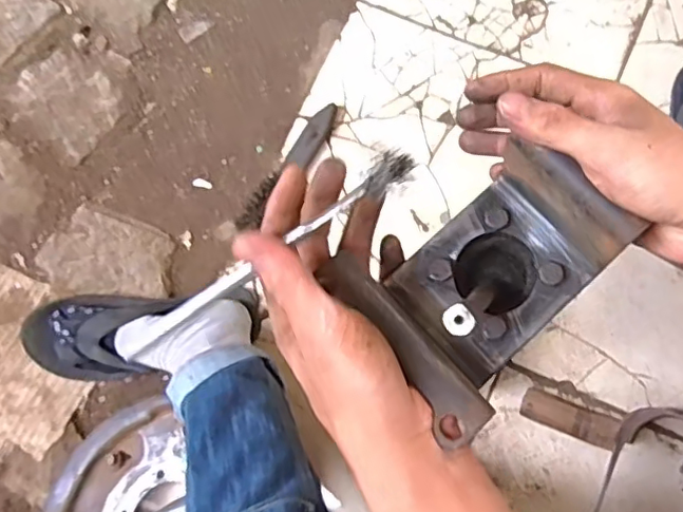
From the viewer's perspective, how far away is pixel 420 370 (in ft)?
0.983

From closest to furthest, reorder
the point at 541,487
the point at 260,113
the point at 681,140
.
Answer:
the point at 681,140 → the point at 541,487 → the point at 260,113

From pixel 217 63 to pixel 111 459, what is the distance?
1.826 ft

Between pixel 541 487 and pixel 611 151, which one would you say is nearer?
pixel 611 151

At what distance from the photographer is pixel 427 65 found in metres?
0.900

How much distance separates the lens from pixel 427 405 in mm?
292

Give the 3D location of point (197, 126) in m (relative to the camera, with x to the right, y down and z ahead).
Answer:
(-0.198, -0.190, 0.959)

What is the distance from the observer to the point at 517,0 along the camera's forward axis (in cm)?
88.9

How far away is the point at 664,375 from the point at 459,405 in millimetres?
579

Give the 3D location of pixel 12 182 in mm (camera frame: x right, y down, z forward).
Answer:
(-447, -106, 987)

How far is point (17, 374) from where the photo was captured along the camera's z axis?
35.85 inches

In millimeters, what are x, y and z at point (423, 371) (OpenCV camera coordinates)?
(41, 55, 299)

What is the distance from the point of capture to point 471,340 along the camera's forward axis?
1.126 ft

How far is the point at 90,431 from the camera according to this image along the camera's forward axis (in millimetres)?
890

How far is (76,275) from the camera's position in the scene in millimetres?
925

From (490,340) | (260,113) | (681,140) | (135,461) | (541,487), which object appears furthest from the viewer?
(260,113)

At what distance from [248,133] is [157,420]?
1.328ft

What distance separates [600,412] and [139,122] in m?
0.761

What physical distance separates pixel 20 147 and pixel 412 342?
864 mm

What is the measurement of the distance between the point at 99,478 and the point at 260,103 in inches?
20.96

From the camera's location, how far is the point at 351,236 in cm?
34.1

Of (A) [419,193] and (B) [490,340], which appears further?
(A) [419,193]

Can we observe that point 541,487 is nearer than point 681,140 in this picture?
No
